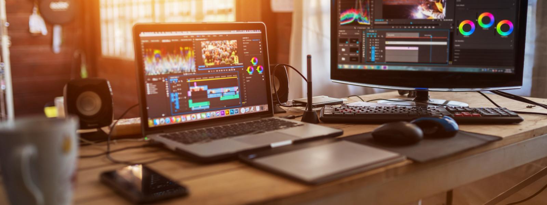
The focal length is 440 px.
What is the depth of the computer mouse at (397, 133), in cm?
84.8
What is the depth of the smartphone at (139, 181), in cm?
62.6
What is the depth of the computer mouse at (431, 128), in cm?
90.8
